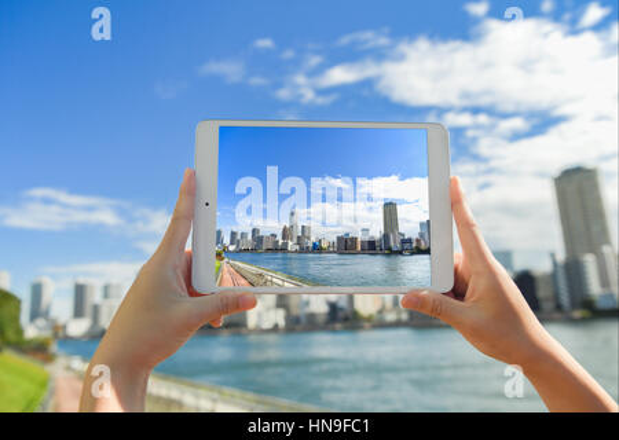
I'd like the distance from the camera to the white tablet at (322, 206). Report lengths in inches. ~17.9 inches
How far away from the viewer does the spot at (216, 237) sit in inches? ~17.3 inches
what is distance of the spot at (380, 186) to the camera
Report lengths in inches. ~18.0 inches
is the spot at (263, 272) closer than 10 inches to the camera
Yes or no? No
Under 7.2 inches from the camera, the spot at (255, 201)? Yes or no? No
